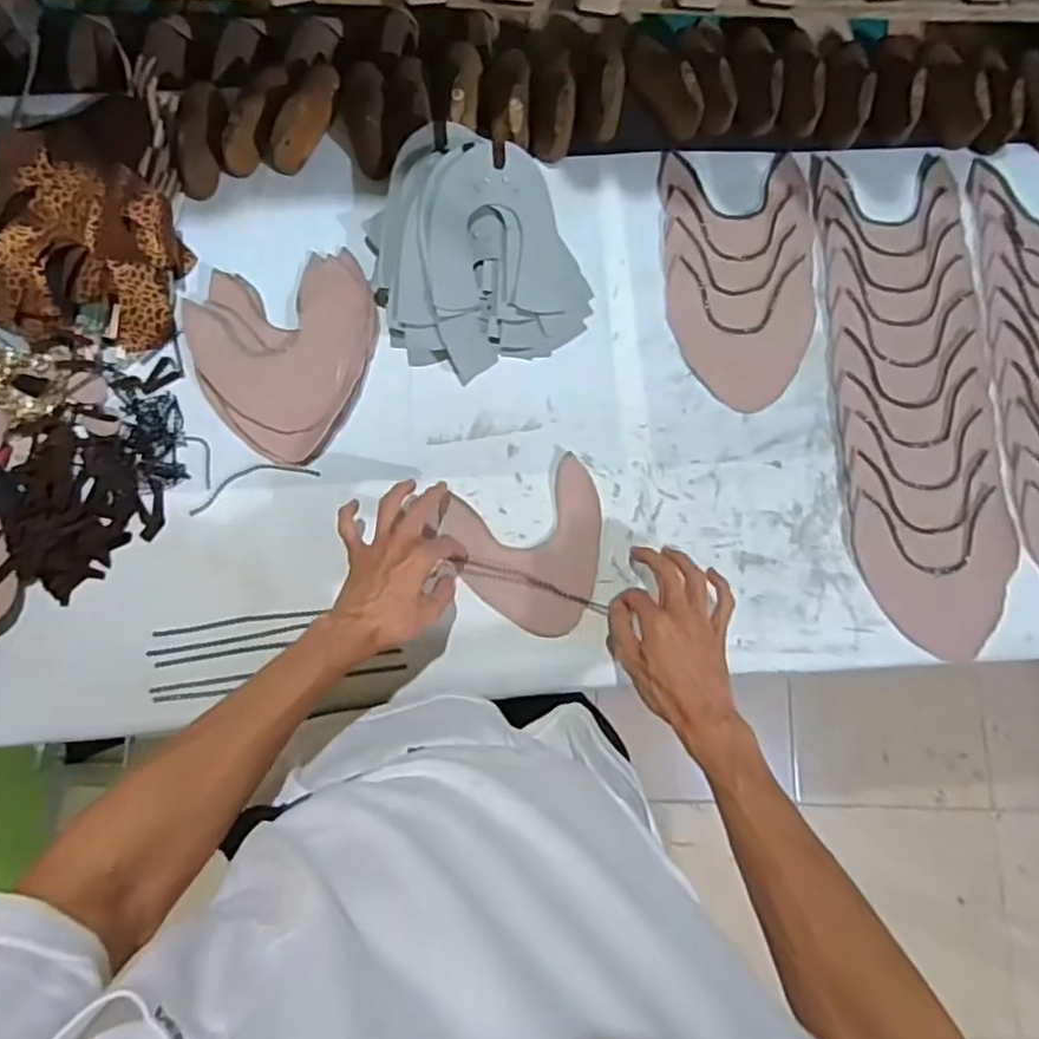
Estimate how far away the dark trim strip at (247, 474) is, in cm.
68.8
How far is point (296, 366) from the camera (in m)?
0.687
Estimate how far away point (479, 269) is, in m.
0.654
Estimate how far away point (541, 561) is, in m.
0.672
